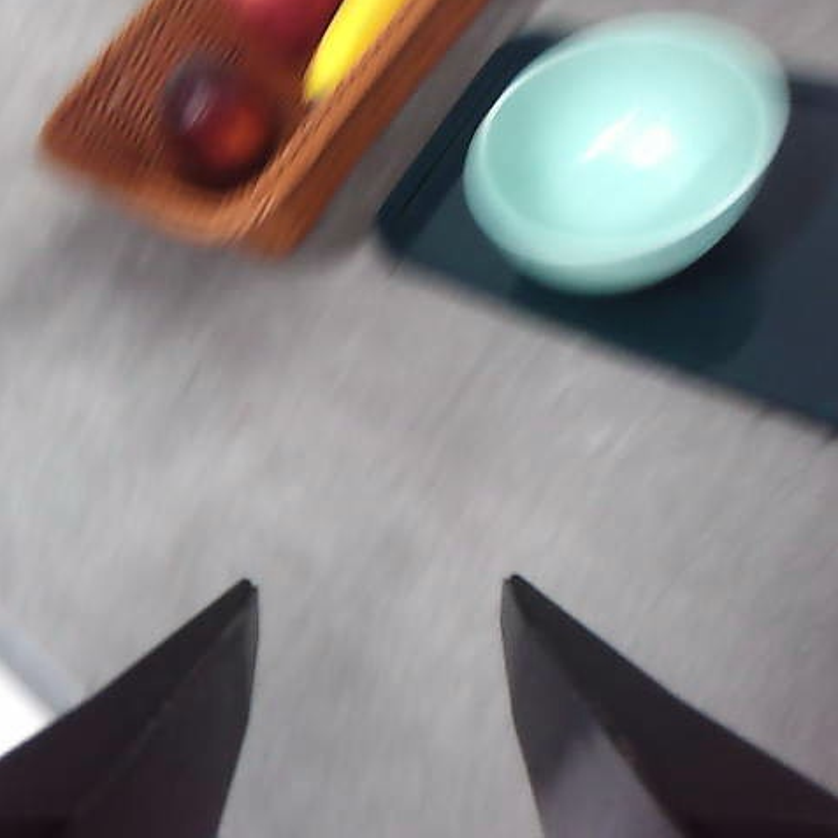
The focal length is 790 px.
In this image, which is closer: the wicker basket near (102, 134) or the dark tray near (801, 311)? The dark tray
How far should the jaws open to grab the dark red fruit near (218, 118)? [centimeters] 6.0 cm
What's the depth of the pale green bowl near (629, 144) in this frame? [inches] 15.1 in
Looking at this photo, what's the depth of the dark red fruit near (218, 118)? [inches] 17.2 in
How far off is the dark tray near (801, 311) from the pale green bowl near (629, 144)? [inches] 4.6 in
